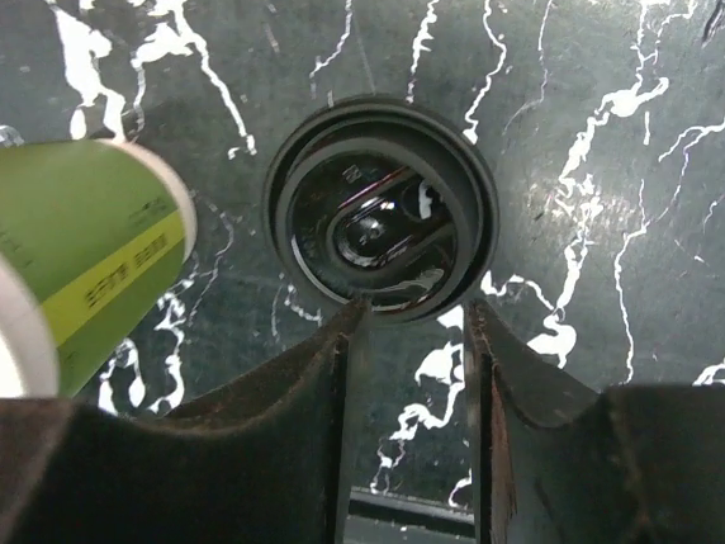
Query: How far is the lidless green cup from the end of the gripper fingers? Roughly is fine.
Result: 94 mm
